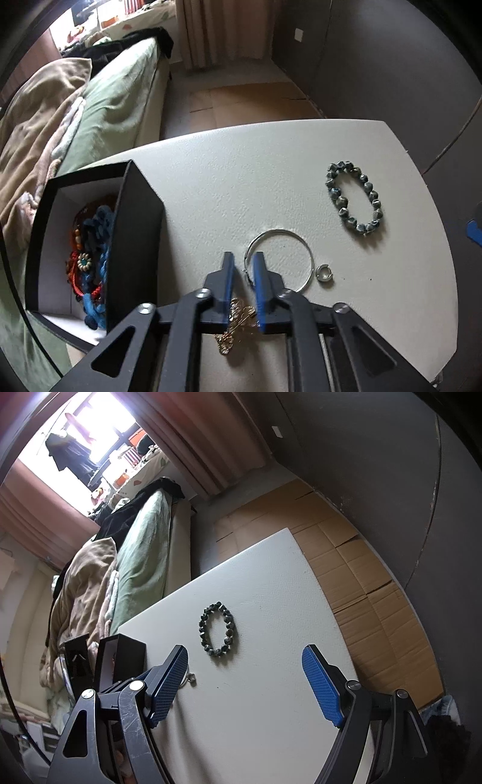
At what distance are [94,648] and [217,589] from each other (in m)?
0.398

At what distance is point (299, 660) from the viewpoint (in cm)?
16.8

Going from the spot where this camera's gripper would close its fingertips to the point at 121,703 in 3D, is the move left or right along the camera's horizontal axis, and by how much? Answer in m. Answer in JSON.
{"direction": "left", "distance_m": 0.053}

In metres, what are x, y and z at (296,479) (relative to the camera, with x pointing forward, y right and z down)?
(1.027, 0.357, -0.815)

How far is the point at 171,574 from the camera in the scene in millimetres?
734

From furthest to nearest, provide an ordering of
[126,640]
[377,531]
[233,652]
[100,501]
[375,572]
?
1. [100,501]
2. [375,572]
3. [377,531]
4. [126,640]
5. [233,652]

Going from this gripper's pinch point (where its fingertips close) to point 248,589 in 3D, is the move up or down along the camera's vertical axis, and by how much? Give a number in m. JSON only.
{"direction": "up", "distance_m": 0.050}

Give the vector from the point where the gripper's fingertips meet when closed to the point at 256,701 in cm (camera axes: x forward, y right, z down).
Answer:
(4.1, 1.2, 6.9)

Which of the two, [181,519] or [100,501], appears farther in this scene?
[100,501]

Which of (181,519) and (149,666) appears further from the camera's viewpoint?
(181,519)

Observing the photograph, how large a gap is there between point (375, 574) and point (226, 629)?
2.032ft

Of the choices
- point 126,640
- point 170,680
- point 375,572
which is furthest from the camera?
point 375,572

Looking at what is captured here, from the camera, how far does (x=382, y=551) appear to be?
53.8 cm

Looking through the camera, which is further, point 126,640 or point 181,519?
point 181,519

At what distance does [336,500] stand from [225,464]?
94.6cm

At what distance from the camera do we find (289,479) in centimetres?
105.7

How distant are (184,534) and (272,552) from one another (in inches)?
36.60

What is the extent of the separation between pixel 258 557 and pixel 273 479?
1.232 meters

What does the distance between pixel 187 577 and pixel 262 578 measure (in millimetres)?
699

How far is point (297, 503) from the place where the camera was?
2.995 feet

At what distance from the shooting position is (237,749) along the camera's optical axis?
15.2 centimetres

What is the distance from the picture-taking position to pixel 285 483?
1.055 meters

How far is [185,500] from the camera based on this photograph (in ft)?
4.186

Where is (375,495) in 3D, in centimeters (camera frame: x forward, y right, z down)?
(39.7, 41.1, -32.1)

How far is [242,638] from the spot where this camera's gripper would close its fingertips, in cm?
8.3

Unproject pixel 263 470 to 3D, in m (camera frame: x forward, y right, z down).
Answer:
(1.264, 0.166, -1.070)

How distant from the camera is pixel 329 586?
0.634 meters
